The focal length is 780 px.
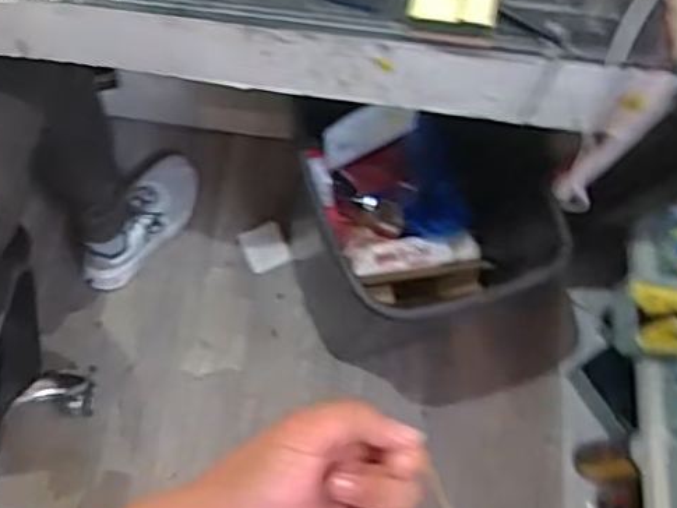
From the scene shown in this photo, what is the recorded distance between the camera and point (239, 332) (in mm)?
1410

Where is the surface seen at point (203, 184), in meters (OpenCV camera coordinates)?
(-0.267, -0.136, 1.506)

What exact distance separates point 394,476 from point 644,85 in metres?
0.509

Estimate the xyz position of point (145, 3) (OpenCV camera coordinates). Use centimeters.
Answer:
(-18.7, -24.4, 72.5)

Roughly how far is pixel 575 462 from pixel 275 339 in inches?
20.71

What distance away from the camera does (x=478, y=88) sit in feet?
2.610

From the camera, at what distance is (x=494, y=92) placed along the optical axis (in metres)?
0.798

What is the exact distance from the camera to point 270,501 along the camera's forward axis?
1.341ft

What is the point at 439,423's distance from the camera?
56.49 inches

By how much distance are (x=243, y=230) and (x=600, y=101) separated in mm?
831

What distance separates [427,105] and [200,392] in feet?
2.509

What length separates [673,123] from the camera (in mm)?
984

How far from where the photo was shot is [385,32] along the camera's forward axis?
74.4cm

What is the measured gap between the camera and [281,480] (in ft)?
1.344

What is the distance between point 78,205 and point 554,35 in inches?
30.37

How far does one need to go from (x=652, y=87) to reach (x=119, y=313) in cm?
97.0

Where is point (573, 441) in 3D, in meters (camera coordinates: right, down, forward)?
(0.375, 0.303, 1.399)

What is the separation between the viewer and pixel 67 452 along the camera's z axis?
1327 millimetres
